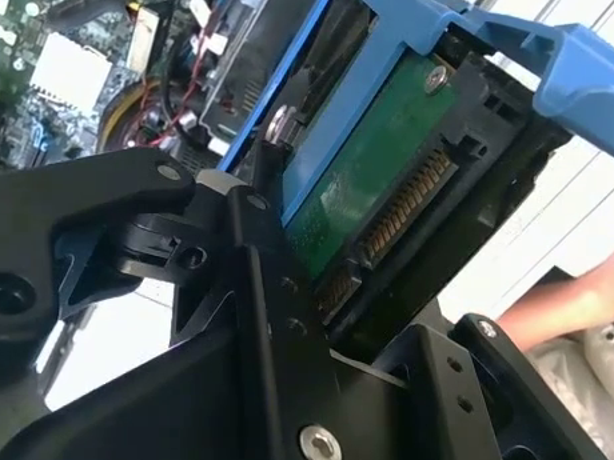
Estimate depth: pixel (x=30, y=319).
~2.5 inches
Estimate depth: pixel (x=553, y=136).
~3.5 inches
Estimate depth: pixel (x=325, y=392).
~2.9 inches
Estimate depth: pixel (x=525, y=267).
~19.7 inches
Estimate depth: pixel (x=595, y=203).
~18.3 inches
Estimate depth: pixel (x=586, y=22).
~14.8 inches
